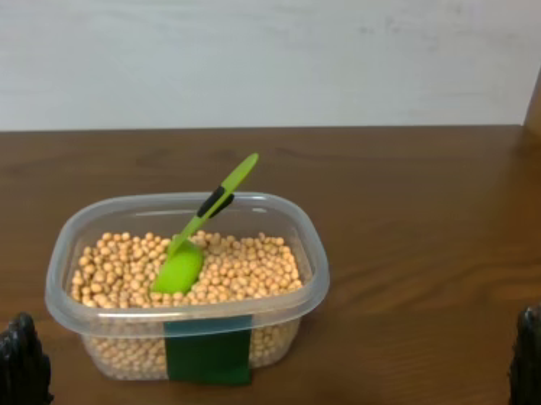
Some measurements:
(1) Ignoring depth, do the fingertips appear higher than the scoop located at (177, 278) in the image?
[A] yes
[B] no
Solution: B
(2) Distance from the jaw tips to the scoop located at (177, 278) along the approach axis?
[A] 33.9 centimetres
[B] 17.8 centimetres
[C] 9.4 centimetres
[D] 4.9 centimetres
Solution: B
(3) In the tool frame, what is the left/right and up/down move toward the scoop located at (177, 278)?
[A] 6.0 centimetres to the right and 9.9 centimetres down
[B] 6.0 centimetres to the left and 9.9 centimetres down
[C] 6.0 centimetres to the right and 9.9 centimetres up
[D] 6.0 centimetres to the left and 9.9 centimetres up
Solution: B
